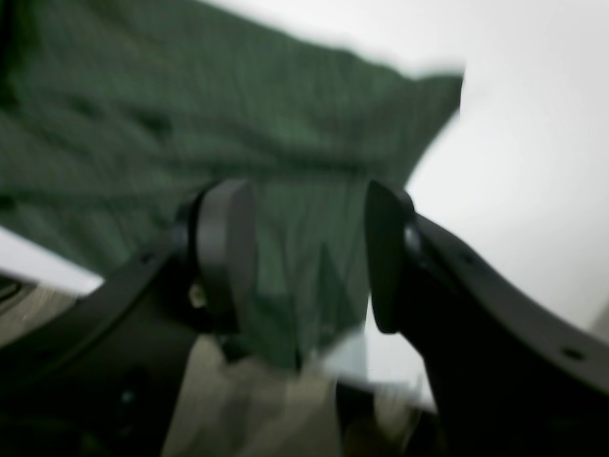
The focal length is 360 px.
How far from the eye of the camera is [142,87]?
0.207m

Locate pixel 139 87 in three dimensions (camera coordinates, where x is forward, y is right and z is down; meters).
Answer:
(0.206, -0.092, -0.079)

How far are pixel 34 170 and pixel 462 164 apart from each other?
253 mm

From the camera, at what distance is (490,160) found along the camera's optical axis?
8.93 inches

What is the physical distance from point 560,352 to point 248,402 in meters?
0.998

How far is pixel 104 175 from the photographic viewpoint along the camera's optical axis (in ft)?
0.695

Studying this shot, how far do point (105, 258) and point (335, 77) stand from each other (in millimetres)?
172

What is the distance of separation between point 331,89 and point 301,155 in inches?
1.70

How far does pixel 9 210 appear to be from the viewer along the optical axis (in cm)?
21.1

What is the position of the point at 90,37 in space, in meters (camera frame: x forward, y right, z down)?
(0.202, -0.116, -0.104)

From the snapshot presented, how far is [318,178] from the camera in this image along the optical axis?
223 millimetres

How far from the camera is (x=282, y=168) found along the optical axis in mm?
221

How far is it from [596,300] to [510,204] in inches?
3.81

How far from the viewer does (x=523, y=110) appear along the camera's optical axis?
0.222m

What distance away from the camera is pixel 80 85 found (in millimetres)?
204

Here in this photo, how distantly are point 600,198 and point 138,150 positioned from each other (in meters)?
0.300

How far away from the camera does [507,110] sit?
22.2cm

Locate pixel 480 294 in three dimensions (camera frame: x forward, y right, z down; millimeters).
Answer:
(64, 32, 12)
